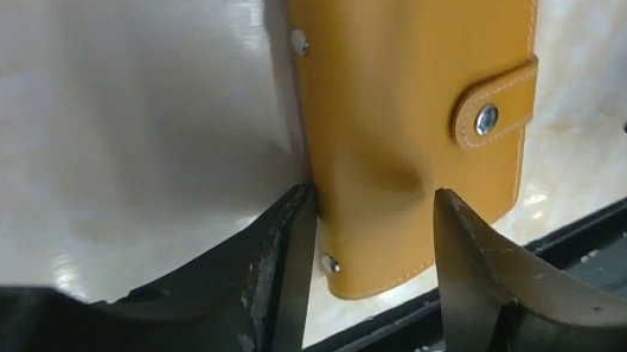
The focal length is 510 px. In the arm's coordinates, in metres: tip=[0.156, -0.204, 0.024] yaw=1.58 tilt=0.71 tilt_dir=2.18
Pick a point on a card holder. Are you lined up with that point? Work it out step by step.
Card holder: pixel (413, 16)
Going straight down, the gripper lands at: (371, 201)
Offset right in the picture ≈ 0.008 m
Offset up in the picture ≈ 0.054 m
Picture right, in the arm's axes = (cos(yaw), sin(yaw)) = (cos(1.58), sin(1.58)) = (-0.009, 1.000)
Picture up, in the arm's axes = (-sin(yaw), cos(yaw)) = (-1.000, -0.009)
Move = offset right × picture right + offset up × picture up = 0.008 × (-0.009, 1.000) + 0.054 × (-1.000, -0.009) = (-0.054, 0.008) m
Target = tip + move = (0.156, -0.204) + (-0.054, 0.008) = (0.102, -0.196) m
Length of the move = √((-0.054)² + 0.008²) = 0.055 m
Lined up (within 0.02 m)? 0.055 ≥ 0.02, so no
